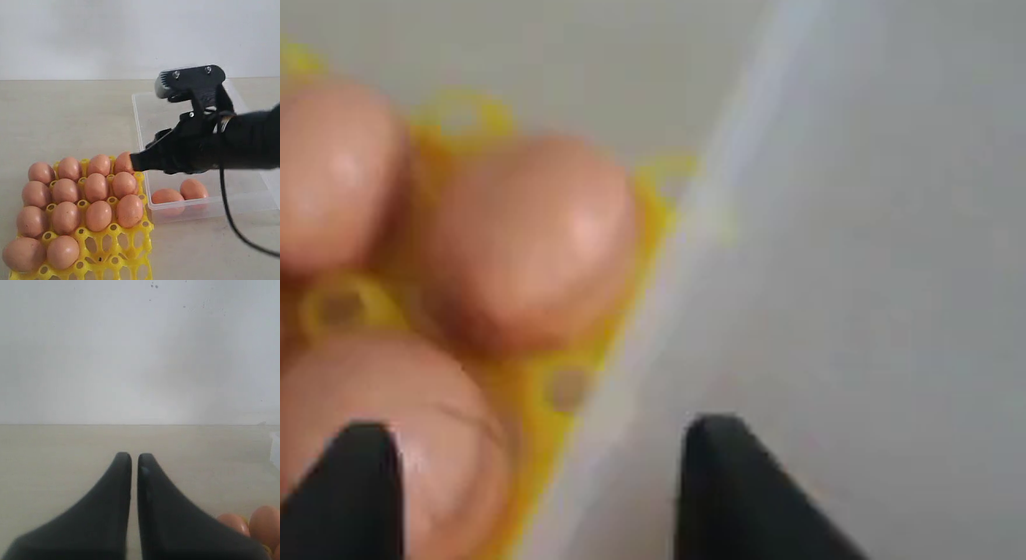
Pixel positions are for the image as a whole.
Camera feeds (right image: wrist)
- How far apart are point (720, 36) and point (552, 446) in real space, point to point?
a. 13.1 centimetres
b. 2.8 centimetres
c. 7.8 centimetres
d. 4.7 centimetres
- a.
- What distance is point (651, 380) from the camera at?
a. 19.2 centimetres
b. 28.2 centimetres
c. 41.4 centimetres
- b.
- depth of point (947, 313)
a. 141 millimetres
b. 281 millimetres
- b.
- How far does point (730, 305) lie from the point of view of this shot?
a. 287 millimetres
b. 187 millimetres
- a.
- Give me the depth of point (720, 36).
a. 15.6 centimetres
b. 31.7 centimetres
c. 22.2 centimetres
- b.
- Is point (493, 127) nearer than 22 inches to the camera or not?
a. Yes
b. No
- a.
